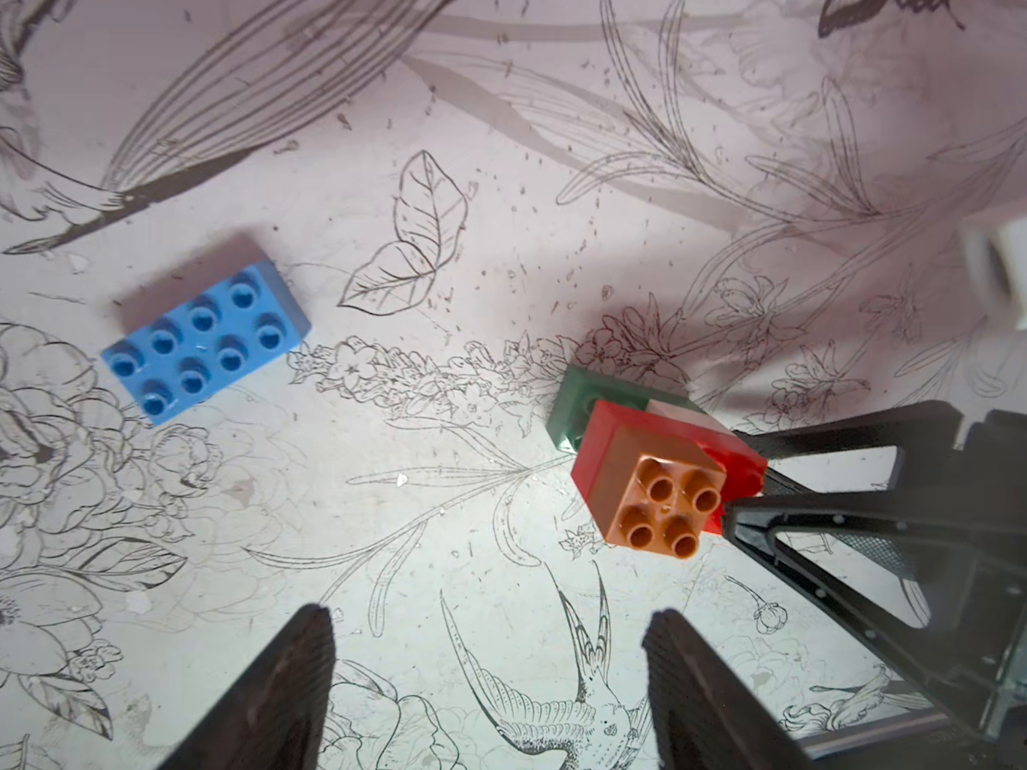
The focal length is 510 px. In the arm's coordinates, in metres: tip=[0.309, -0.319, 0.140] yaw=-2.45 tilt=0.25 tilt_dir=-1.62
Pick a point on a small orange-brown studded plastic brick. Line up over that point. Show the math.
Small orange-brown studded plastic brick: pixel (650, 498)
Where the gripper would land: (443, 385)
Offset right in the picture ≈ 0.058 m
Offset up in the picture ≈ -0.009 m
Picture right, in the arm's axes = (cos(yaw), sin(yaw)) = (cos(-2.45), sin(-2.45)) = (-0.770, -0.638)
Picture up, in the arm's axes = (-sin(yaw), cos(yaw)) = (0.638, -0.770)
Move = offset right · picture right + offset up · picture up = 0.058 · (-0.770, -0.638) + (-0.009) · (0.638, -0.770) = (-0.050, -0.030) m
Goal = tip + move = (0.309, -0.319) + (-0.050, -0.030) = (0.259, -0.349) m
Distance to move = √((-0.050)² + (-0.030)²) = 0.058 m
Lined up before the move (within 0.02 m)? 0.058 ≥ 0.02, so no
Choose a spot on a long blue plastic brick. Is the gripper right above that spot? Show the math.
Long blue plastic brick: pixel (244, 323)
Where the gripper would land: (443, 385)
Offset right in the picture ≈ -0.071 m
Offset up in the picture ≈ 0.033 m
Picture right, in the arm's axes = (cos(yaw), sin(yaw)) = (cos(-2.45), sin(-2.45)) = (-0.770, -0.638)
Picture up, in the arm's axes = (-sin(yaw), cos(yaw)) = (0.638, -0.770)
Move = offset right · picture right + offset up · picture up = -0.071 · (-0.770, -0.638) + 0.033 · (0.638, -0.770) = (0.076, 0.020) m
Goal = tip + move = (0.309, -0.319) + (0.076, 0.020) = (0.385, -0.299) m
Distance to move = √(0.076² + 0.020²) = 0.079 m
Lined up (within 0.02 m)? 0.079 ≥ 0.02, so no
